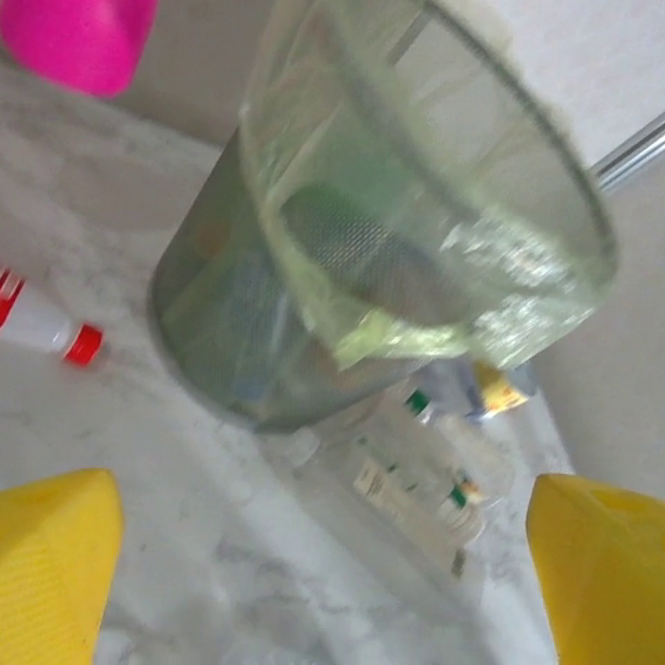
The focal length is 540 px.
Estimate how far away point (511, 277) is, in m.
0.253
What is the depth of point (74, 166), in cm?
48.7
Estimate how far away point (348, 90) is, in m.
0.251
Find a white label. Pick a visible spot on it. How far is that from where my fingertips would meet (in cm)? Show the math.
Where the fingertips would meet: at (325, 499), depth ~ 9.5 cm
White label: at (374, 485), depth ~ 43.6 cm
Ahead = object depth - fingertip depth = 43.6 - 9.5 = 34.1 cm
Right of the fingertips ~ 4.3 cm
Down from the fingertips ~ 9.5 cm
Straight-line distance = sqrt(ahead**2 + right**2 + down**2) = sqrt(34.1**2 + 4.3**2 + 9.5**2) = 35.7 cm
